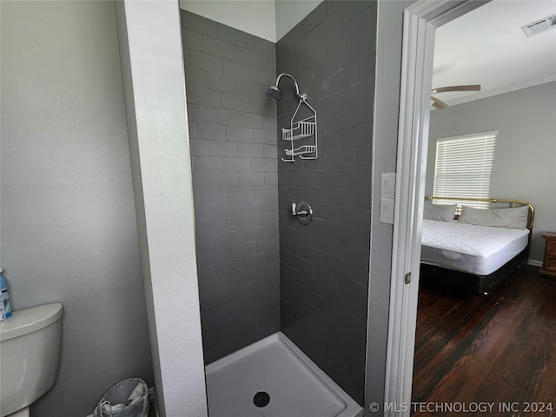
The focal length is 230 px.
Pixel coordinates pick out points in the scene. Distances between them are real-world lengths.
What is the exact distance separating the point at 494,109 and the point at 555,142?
93 cm

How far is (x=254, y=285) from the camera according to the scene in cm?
186

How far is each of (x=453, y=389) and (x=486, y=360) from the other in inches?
18.5

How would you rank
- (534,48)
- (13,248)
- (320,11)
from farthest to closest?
(534,48), (320,11), (13,248)

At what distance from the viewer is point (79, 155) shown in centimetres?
112

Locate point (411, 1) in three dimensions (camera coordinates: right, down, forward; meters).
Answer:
(0.54, -0.83, 0.92)

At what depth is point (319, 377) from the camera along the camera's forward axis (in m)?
1.59

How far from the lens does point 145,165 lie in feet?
2.17

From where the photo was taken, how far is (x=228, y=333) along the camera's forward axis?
1785 mm

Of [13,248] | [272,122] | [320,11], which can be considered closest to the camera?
[13,248]

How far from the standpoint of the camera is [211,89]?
1514 millimetres

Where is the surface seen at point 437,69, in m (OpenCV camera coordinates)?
(1.99, -1.73, 2.84)

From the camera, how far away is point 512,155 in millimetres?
3498

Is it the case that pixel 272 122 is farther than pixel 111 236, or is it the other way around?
pixel 272 122

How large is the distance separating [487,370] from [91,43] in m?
3.16

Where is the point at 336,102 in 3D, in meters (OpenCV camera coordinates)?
(0.34, -0.61, 1.31)

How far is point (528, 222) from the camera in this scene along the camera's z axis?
3.40 metres

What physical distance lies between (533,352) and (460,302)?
74 centimetres

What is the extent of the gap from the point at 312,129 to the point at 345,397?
67.8 inches

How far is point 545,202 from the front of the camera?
3.27m

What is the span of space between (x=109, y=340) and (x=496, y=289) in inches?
153

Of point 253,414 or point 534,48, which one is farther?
point 534,48
